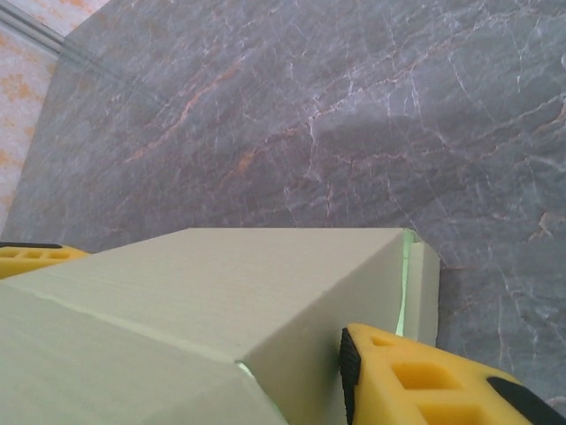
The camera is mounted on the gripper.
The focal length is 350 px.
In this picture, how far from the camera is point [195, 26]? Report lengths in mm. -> 375 millimetres
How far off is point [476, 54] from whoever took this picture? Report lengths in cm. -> 18.5 centimetres
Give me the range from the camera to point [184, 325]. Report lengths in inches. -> 3.5 inches
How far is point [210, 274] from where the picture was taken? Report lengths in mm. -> 127 millimetres
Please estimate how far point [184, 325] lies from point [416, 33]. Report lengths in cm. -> 21.2 centimetres
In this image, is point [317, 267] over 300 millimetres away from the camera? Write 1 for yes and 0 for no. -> 0
